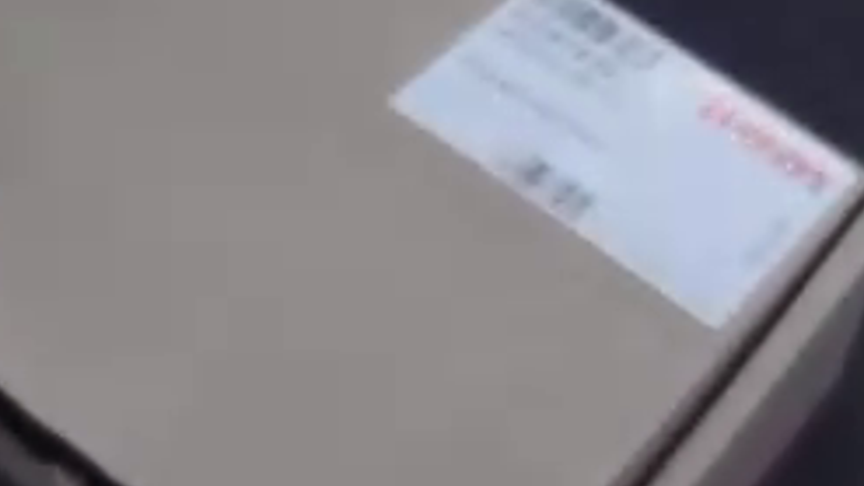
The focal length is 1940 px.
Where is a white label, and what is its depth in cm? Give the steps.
Location: (557, 96)
Opposite edges: (474, 33), (791, 250)
Span in the image = √((791 − 474)² + (250 − 33)²) = 384 px
Real span ≈ 6.7 cm
Distance from the camera = focal length × real span / span in the image = 1940 × 6.7 / 384 = 33.8 cm
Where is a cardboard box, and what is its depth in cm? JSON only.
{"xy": [393, 298], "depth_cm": 30.9}
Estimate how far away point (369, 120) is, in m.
0.32
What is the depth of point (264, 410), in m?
0.30
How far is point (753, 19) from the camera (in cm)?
43.8
